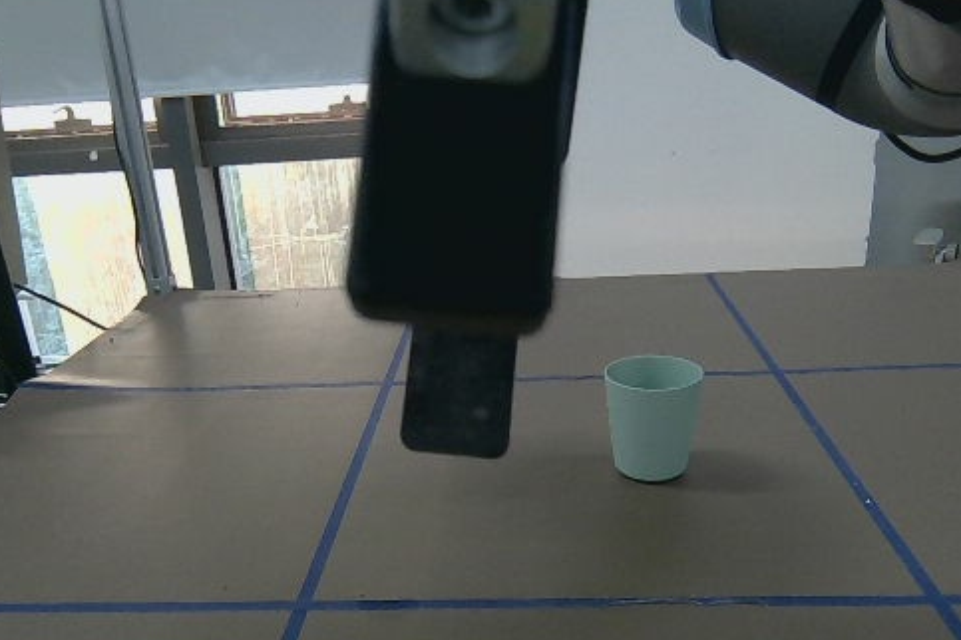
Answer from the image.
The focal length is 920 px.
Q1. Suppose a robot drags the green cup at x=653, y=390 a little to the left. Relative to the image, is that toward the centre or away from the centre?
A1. toward the centre

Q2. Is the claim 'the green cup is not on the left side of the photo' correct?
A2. yes

